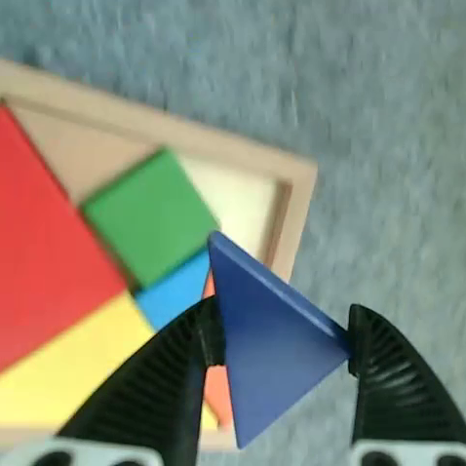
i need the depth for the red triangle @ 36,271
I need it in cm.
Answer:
14.1 cm
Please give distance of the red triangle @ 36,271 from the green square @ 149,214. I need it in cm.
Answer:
4.0 cm
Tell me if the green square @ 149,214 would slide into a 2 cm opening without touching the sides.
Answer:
No
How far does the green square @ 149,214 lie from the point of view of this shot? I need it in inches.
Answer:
6.1 in
